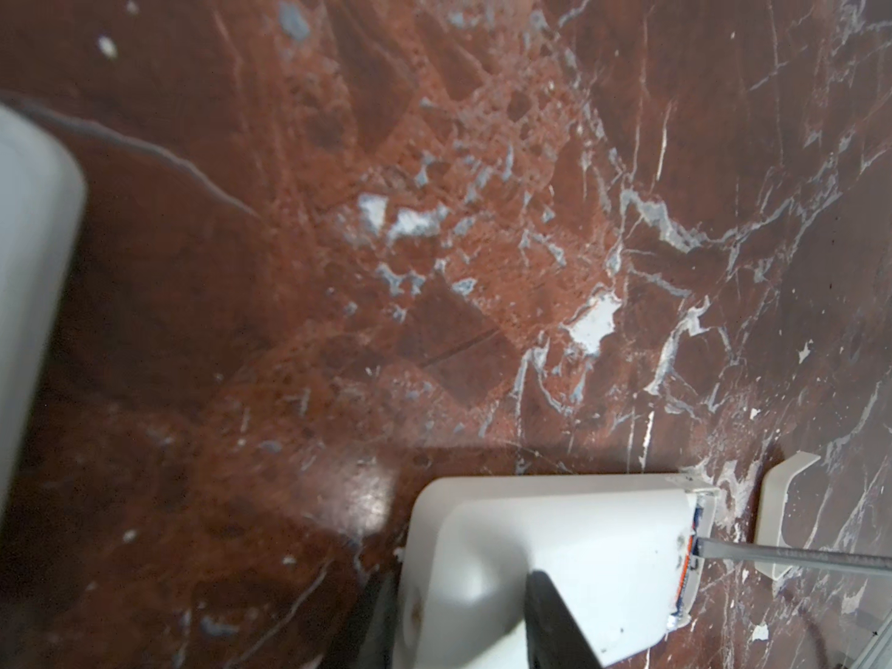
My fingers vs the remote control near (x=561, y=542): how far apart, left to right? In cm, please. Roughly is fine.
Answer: right by 3 cm
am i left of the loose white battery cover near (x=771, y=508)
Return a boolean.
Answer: true
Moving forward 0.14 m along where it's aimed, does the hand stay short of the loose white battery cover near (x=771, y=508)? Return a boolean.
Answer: false
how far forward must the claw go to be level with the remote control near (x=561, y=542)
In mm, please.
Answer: 11 mm
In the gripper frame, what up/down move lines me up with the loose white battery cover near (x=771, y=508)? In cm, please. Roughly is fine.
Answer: down by 6 cm
